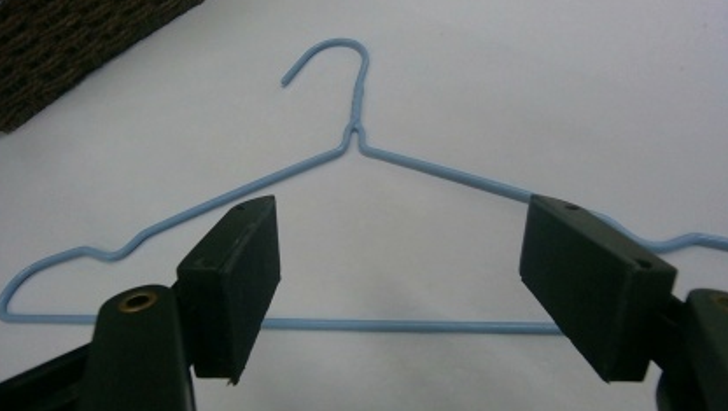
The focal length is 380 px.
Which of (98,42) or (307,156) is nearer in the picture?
(307,156)

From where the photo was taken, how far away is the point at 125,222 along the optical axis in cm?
23.2

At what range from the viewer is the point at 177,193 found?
0.236 m

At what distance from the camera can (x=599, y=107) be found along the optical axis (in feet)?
0.683

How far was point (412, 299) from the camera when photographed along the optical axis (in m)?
0.178

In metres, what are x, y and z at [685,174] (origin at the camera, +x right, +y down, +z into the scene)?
(0.155, -0.015, 0.181)

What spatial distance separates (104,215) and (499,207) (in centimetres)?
23.8

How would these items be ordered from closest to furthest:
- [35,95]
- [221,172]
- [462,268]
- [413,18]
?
1. [462,268]
2. [221,172]
3. [413,18]
4. [35,95]

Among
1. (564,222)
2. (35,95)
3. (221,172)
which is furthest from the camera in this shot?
(35,95)

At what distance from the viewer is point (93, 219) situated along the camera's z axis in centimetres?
23.9

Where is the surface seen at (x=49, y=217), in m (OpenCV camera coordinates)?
(-0.205, 0.008, 0.246)

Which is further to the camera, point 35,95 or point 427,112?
point 35,95

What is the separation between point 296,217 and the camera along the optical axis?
21.0 cm

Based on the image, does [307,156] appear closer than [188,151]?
Yes

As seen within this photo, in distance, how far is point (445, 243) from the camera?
0.615ft

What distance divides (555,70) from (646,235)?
0.360ft

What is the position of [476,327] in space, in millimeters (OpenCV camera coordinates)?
(49, 54, 165)

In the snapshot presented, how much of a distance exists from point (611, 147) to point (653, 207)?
3.7cm

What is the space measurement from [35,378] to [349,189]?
0.534 feet

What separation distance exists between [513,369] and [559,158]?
0.110 meters

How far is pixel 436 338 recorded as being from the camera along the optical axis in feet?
0.548

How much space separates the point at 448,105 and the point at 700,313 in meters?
0.183

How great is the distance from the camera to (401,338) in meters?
0.170
